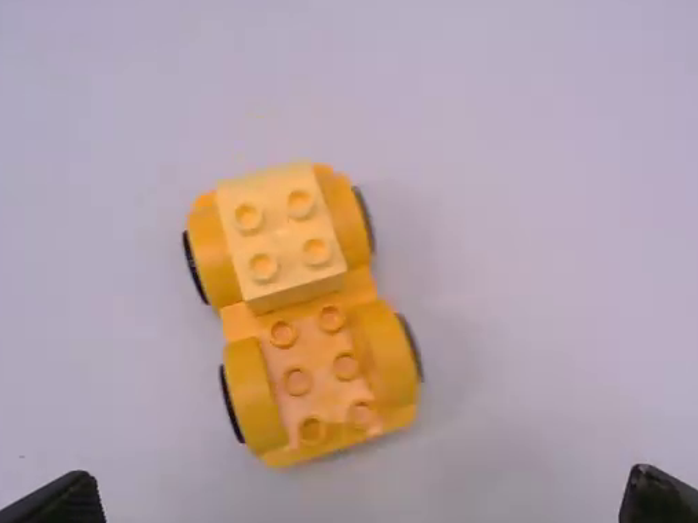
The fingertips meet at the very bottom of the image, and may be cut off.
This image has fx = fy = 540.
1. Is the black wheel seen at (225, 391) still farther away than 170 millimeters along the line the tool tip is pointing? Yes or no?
No.
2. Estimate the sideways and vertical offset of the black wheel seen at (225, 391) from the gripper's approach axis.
Left 41 millimeters and down 25 millimeters.
